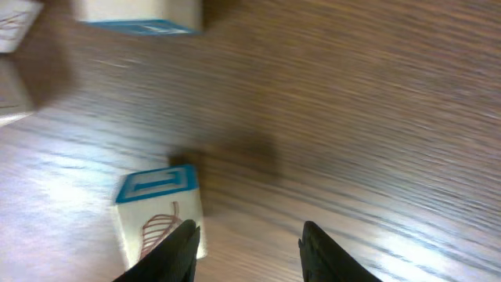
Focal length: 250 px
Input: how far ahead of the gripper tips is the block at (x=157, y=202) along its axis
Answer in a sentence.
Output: The remaining forward travel before the fingers are even with the block at (x=157, y=202) is 0.6 centimeters.
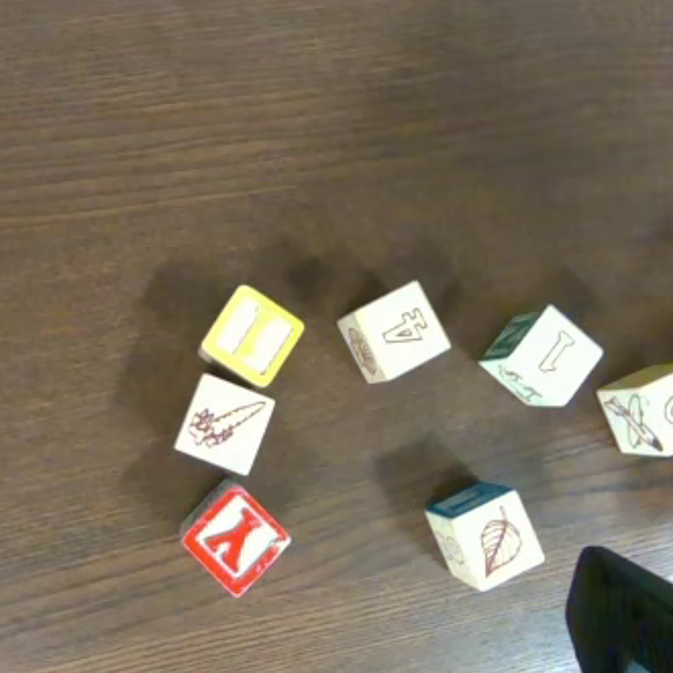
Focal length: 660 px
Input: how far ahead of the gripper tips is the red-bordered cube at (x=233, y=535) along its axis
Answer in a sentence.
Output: The remaining forward travel before the fingers are even with the red-bordered cube at (x=233, y=535) is 11.9 centimeters.
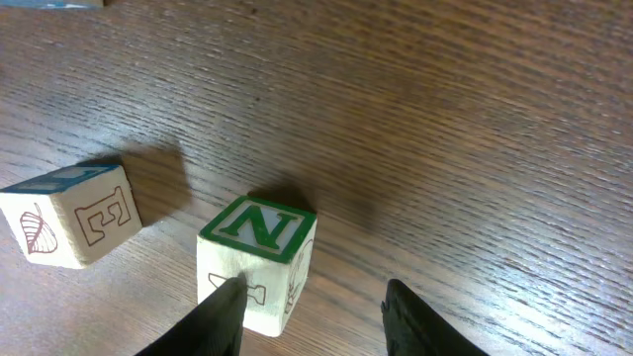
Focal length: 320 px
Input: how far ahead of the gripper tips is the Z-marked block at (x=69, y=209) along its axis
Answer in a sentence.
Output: The remaining forward travel before the fingers are even with the Z-marked block at (x=69, y=209) is 2.3 centimeters.
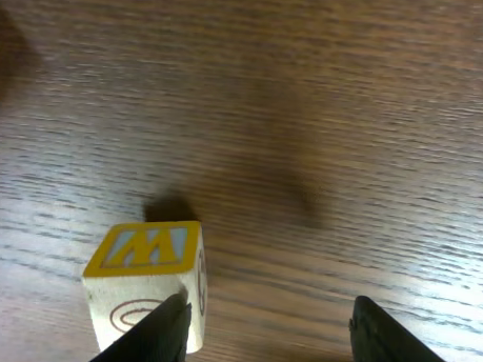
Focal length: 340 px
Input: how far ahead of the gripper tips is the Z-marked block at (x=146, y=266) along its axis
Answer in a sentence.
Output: The remaining forward travel before the fingers are even with the Z-marked block at (x=146, y=266) is 0.7 centimeters.
